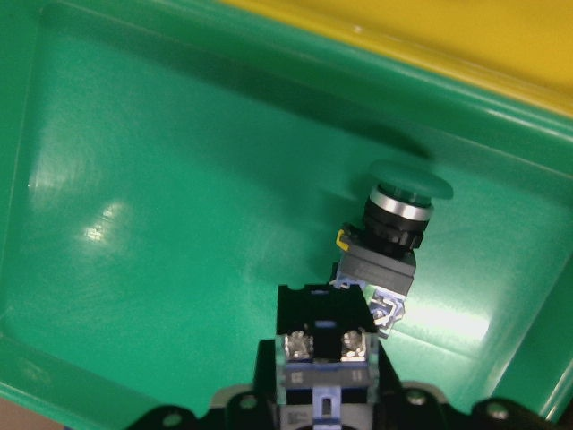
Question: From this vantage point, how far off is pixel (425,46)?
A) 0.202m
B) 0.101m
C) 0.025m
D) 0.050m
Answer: A

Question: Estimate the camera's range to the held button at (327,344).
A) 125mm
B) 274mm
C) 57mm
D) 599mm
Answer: A

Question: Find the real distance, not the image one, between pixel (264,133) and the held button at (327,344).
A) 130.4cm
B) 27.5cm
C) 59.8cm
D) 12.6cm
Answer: D

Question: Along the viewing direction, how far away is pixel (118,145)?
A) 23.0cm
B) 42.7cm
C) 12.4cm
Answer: A

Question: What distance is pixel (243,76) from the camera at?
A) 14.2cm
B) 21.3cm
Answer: B

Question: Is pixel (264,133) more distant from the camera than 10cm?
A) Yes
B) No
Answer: A

